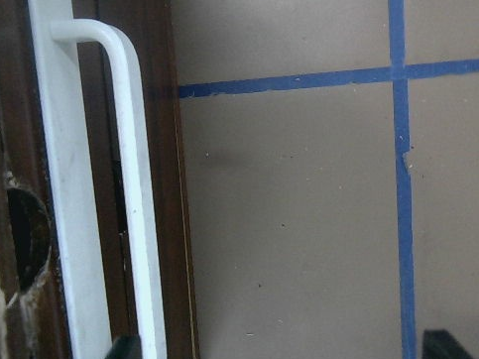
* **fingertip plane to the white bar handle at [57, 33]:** 0.03 metres.
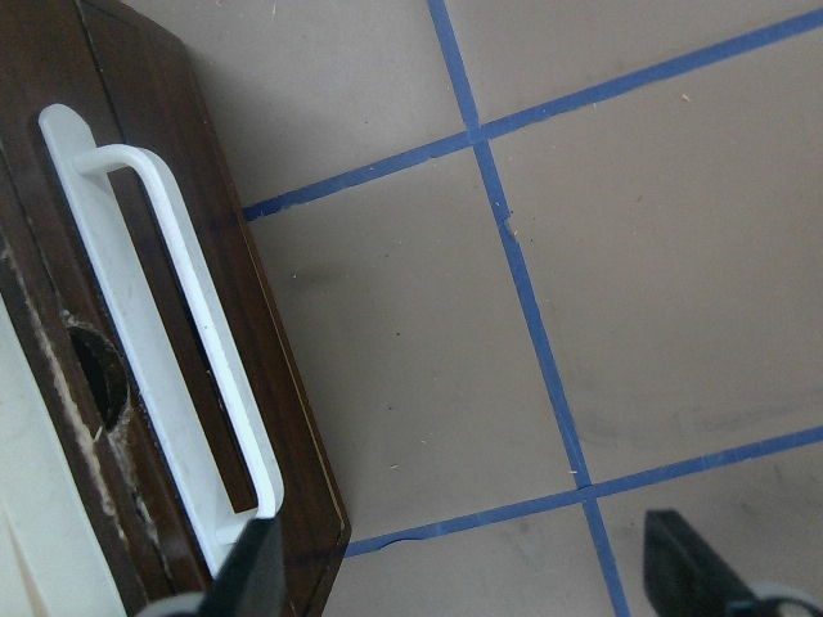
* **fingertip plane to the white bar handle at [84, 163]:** 0.07 metres.
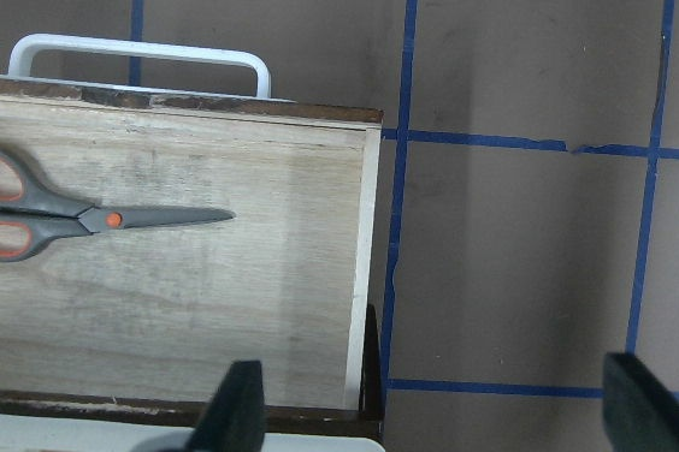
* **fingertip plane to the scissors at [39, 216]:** 0.22 metres.
